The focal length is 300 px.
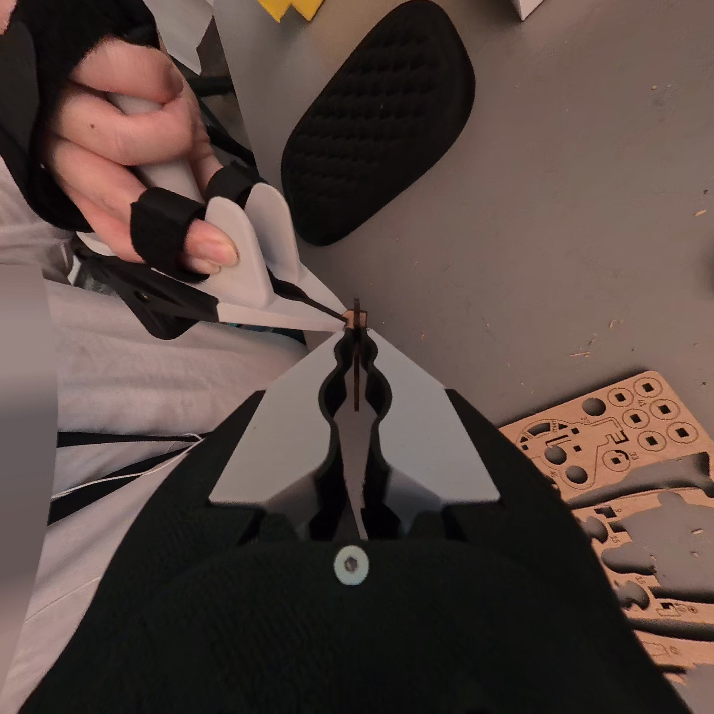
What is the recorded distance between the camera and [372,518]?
0.866ft

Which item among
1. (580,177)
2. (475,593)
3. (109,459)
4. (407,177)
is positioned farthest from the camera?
(109,459)

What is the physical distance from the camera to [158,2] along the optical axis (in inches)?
65.06

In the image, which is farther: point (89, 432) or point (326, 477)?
point (89, 432)

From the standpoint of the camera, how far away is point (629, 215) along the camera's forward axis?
16.1cm

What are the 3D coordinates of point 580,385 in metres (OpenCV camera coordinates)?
(0.130, 0.016, 0.174)

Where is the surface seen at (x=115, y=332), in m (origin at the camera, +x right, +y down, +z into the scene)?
(-0.232, -0.024, 0.287)

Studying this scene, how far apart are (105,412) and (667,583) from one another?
396mm

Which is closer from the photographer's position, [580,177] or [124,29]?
[124,29]

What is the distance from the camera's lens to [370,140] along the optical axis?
9.39 inches

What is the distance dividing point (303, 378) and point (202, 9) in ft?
9.224

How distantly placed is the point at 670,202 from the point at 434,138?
0.470 ft

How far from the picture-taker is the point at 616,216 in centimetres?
16.4

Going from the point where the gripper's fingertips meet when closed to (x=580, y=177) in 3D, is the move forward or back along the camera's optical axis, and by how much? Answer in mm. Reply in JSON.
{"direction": "forward", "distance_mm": 20}

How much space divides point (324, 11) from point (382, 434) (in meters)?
0.414

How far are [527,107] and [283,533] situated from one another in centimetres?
26.1

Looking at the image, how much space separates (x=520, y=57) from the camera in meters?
0.190

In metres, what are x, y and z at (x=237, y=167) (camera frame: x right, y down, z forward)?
(-0.062, -0.098, 0.156)

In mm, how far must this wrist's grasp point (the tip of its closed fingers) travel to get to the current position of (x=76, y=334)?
269

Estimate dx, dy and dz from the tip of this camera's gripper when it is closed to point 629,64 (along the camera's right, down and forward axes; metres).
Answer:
(0.146, -0.142, 0.006)

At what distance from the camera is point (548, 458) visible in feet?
0.599

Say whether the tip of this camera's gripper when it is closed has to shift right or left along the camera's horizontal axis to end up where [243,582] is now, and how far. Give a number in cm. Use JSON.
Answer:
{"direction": "left", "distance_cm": 1.7}

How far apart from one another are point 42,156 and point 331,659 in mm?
194

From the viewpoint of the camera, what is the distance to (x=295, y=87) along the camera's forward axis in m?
0.317

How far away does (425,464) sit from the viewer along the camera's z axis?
72 millimetres

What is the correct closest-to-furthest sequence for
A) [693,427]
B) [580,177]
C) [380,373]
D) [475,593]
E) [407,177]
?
1. [475,593]
2. [380,373]
3. [693,427]
4. [580,177]
5. [407,177]

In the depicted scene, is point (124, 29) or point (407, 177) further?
point (407, 177)
